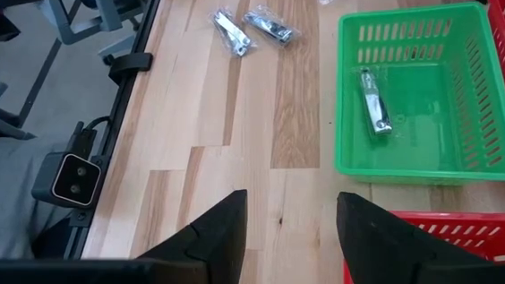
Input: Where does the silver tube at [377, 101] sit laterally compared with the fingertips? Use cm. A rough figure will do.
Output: right: 9
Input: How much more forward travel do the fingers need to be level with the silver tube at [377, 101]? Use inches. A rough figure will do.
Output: 7
